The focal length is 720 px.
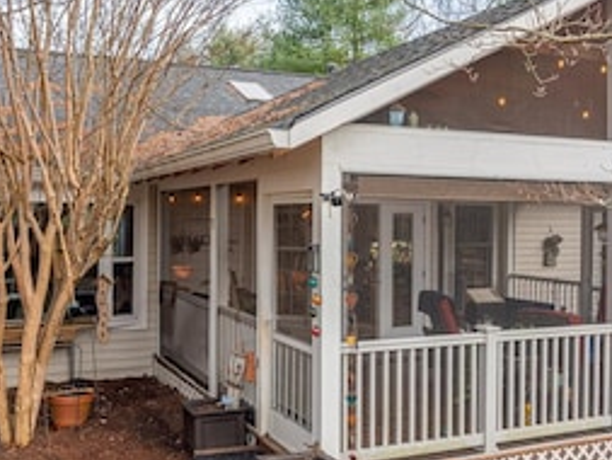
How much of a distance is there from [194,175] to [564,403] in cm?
435

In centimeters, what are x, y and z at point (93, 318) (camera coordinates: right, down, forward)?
(-275, 112, 913)

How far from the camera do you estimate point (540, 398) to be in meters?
6.62

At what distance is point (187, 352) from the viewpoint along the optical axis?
8.75m

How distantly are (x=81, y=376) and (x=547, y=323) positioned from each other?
18.7ft

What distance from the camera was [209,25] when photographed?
669cm

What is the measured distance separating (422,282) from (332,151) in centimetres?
492

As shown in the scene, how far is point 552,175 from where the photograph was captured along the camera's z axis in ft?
20.9

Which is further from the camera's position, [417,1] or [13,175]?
[13,175]

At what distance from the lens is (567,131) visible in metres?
6.49

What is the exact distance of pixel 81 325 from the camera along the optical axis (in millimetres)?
8780

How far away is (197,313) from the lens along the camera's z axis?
845 centimetres

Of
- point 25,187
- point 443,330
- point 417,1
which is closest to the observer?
point 417,1

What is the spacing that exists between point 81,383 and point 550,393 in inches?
215

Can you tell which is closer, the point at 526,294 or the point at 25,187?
the point at 25,187

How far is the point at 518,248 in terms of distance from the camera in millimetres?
11333

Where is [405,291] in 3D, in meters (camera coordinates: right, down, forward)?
(1.30, 0.82, 9.90)

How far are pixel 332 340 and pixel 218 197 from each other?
2665 millimetres

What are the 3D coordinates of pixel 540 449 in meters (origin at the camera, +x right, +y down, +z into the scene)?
(1.97, 1.86, 6.39)

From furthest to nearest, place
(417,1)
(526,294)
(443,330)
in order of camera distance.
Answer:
(526,294) → (443,330) → (417,1)

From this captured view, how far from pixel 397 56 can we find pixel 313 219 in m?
1.96

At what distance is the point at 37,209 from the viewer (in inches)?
337
